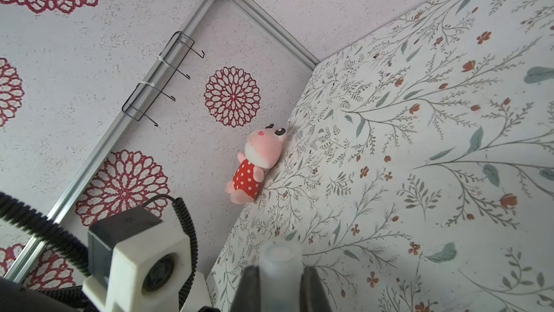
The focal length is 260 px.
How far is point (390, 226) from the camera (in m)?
0.29
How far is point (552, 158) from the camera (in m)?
0.20
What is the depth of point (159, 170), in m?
0.69
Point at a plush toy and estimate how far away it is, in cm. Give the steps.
Position in the image: (264, 142)
Endpoints: (233, 201), (273, 127)
Size in pixels = sqrt((273 - 233)^2 + (201 - 127)^2) = 84 px
Actual size: about 19.2 cm
Distance = focal length * actual size / size in pixels = 260 * 19.2 / 84 = 59.4 cm
